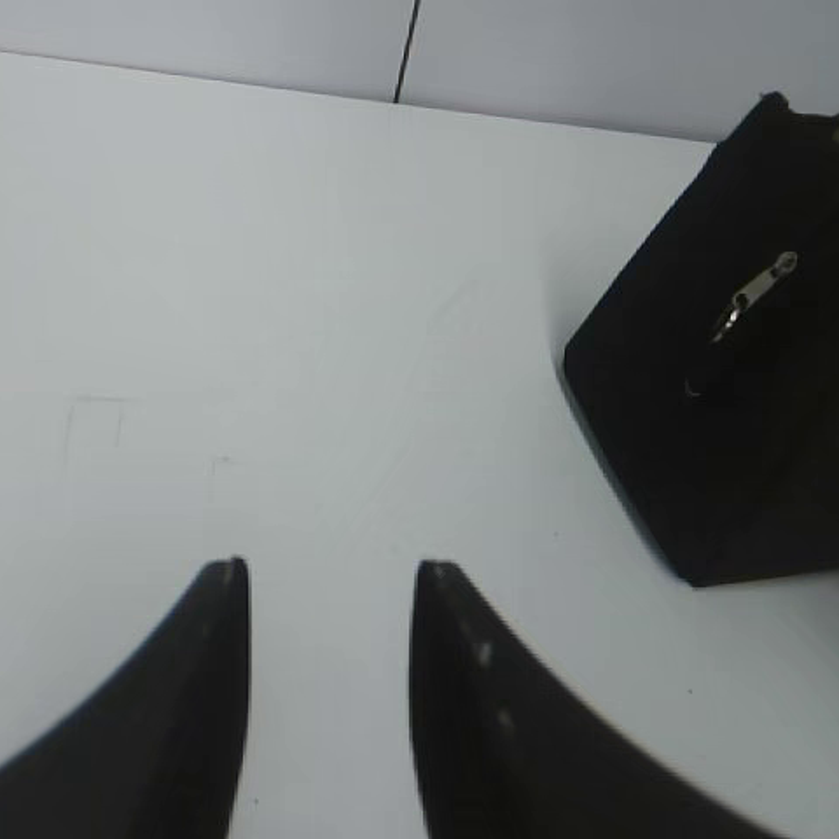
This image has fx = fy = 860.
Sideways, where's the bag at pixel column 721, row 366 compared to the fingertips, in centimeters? Right: 17.3 cm.
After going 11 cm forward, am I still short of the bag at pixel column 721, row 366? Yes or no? Yes.
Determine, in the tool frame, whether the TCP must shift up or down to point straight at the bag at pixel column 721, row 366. Down.
